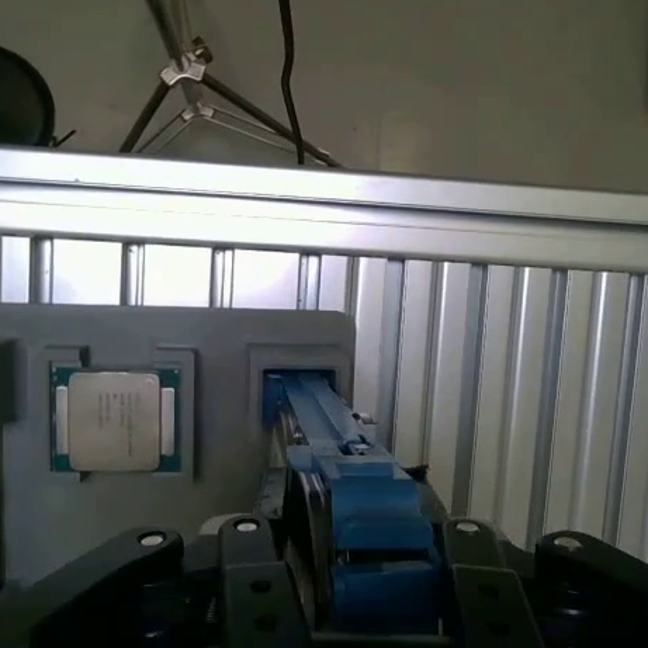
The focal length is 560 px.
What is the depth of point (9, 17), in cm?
99.3
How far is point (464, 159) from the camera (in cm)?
107.1
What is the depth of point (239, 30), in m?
1.04
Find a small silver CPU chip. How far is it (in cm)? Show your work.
Position in the image: (111, 405)
Opposite edges: (113, 373), (113, 470)
Apparent span = 470 - 373 = 97 px
Physical span: about 4.2 cm
Depth = focal length * physical span / apparent span = 560 * 4.2 / 97 = 24.2 cm
